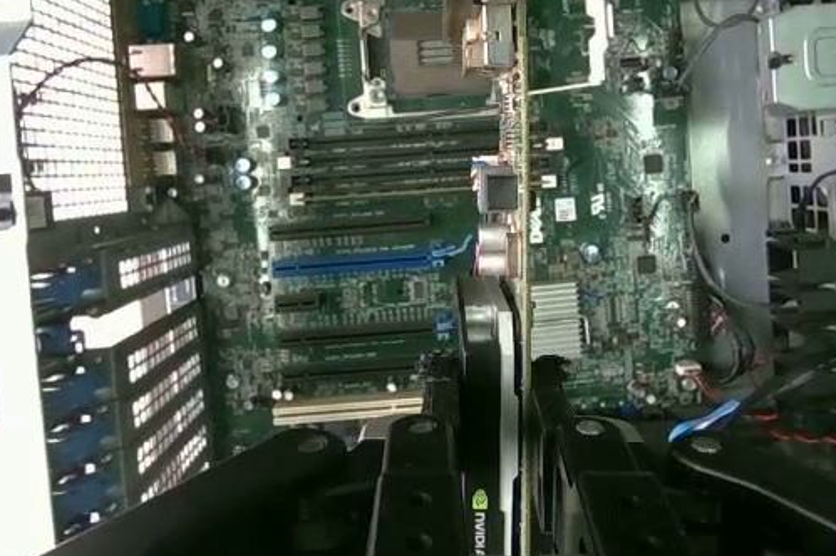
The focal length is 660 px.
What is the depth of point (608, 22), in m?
0.322
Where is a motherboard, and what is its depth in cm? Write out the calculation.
Position in the image: (337, 136)
Endpoints: (174, 186), (684, 135)
Span in pixels = √((684 - 174)² + (186 - 135)²) = 513 px
Real span ≈ 29.3 cm
Distance = focal length × real span / span in pixels = 660 × 29.3 / 513 = 37.7 cm
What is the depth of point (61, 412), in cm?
25.0
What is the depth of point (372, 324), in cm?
37.7
